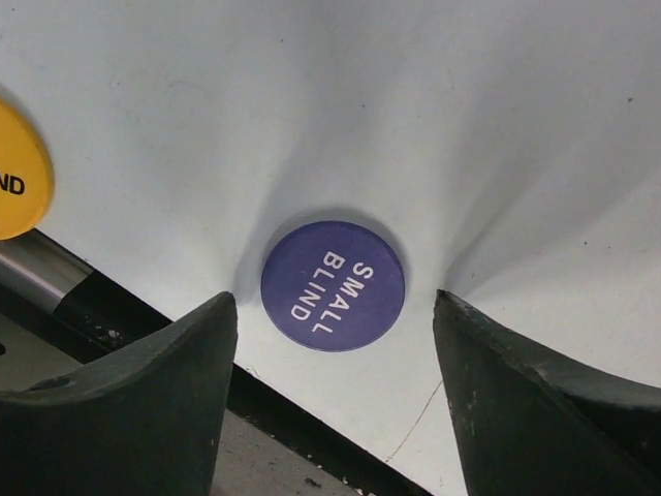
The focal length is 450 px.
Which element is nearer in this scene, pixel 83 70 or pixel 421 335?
pixel 83 70

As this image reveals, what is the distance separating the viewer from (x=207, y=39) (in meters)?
0.120

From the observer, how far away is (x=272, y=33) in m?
0.119

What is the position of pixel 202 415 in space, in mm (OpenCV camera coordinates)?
(-32, 42, 110)

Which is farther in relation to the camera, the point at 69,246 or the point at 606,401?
the point at 69,246

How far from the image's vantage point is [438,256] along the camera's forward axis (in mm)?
144

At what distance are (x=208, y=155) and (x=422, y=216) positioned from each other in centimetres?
6.8

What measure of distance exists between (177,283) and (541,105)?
126 mm

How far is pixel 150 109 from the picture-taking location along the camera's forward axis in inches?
5.06

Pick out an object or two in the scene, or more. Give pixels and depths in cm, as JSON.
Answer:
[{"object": "purple SMALL BLIND button", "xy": [333, 286], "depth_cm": 14.7}]

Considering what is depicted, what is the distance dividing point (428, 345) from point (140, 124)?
0.118 m

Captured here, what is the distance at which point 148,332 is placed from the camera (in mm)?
161

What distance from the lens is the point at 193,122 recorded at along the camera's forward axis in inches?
5.10

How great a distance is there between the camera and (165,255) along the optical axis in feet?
0.483

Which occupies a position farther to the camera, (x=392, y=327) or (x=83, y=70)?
(x=392, y=327)

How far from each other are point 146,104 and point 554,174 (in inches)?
4.78

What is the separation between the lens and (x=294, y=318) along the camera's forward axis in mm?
151

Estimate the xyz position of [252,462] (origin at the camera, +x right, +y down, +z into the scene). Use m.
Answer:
(-0.032, 0.088, 0.181)
